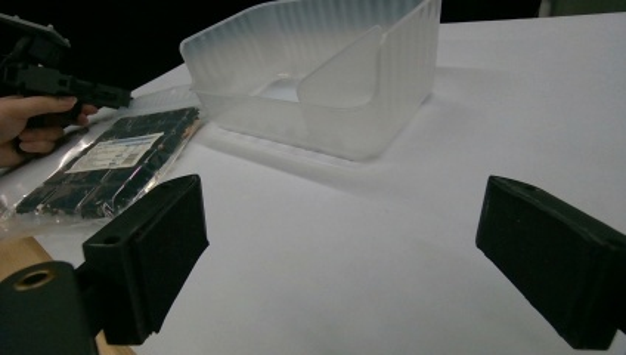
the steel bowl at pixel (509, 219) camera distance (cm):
Can't see any steel bowl.
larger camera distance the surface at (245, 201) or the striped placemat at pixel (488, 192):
Striped placemat not found.
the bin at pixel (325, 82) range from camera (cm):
26.6
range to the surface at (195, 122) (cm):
37.0
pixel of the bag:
(111, 159)
